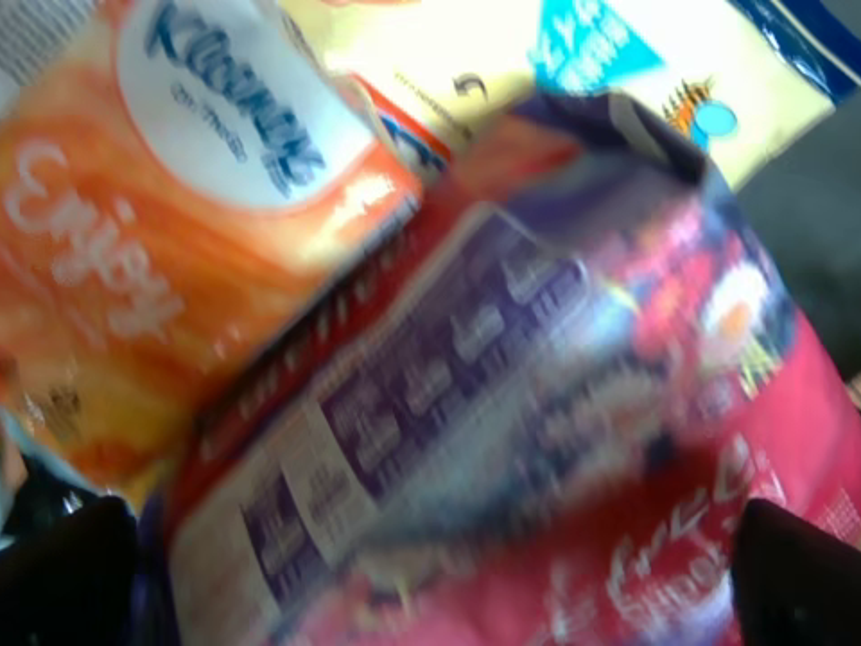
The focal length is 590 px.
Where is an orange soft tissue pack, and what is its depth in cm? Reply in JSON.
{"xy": [180, 187], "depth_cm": 8.3}
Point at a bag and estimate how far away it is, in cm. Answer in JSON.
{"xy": [479, 467], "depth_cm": 7.2}
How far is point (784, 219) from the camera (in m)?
0.164
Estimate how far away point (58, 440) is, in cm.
9.4
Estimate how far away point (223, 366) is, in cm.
9.2
